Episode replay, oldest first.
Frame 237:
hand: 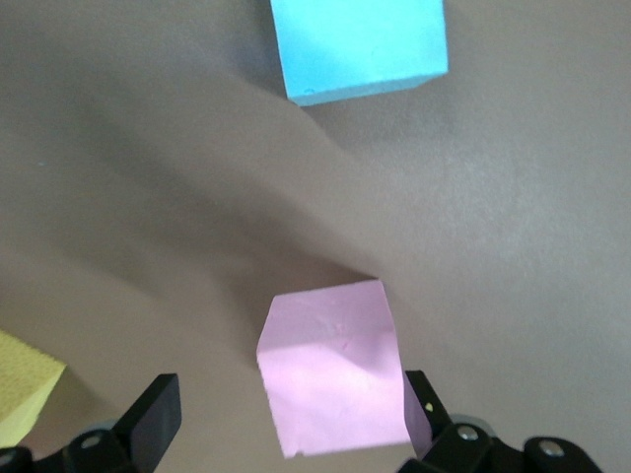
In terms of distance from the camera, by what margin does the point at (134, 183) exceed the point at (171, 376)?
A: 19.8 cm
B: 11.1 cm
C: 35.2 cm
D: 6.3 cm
D

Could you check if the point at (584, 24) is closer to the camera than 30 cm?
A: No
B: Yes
B

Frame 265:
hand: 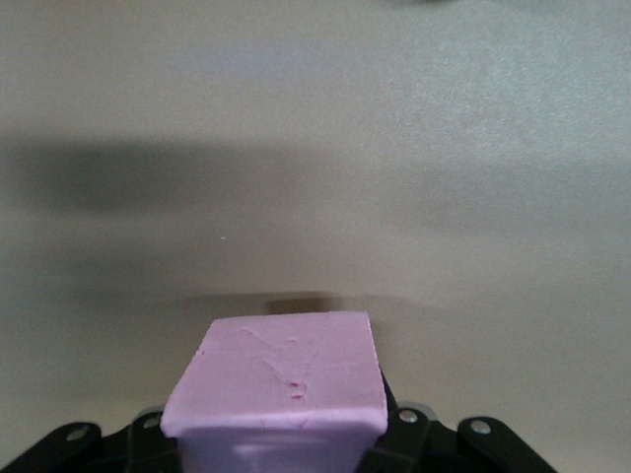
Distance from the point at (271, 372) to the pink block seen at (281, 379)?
0.5 cm

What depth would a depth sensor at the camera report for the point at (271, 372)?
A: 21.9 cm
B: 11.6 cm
B

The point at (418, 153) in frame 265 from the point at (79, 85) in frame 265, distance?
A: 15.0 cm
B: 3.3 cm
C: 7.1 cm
A

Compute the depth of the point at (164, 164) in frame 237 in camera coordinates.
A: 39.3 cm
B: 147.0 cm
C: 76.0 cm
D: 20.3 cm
D

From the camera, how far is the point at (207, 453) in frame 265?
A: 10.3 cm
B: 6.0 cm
A

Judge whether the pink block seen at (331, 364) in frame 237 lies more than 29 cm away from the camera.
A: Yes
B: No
B

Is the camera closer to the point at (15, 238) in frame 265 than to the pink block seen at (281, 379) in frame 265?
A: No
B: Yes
A

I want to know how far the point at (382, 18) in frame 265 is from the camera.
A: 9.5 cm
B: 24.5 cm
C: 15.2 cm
C

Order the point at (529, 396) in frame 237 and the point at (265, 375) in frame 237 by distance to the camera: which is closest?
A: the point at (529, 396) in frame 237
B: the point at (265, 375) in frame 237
B

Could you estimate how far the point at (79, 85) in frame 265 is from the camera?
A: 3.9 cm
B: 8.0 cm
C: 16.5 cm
C

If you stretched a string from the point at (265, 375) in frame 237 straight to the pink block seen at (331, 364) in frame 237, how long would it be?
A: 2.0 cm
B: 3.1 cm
B

